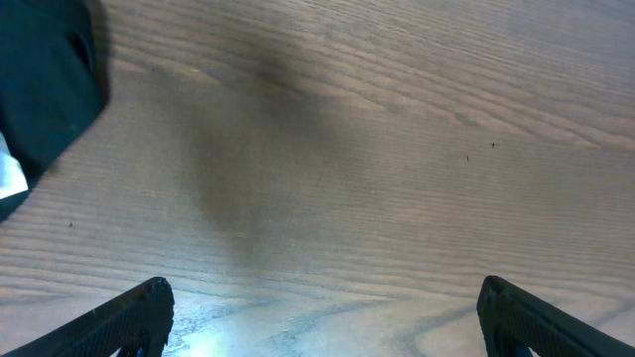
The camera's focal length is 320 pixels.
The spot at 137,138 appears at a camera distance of 26.1 centimetres.
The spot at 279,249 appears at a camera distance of 27.6 centimetres.
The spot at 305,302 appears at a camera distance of 27.4 centimetres.
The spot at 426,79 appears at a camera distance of 34.3 centimetres.
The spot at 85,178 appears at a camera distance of 24.7 centimetres.
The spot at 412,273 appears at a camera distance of 30.3 centimetres.
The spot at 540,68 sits 38.8 centimetres from the camera.
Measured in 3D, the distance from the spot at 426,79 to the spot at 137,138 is 28.4 centimetres.
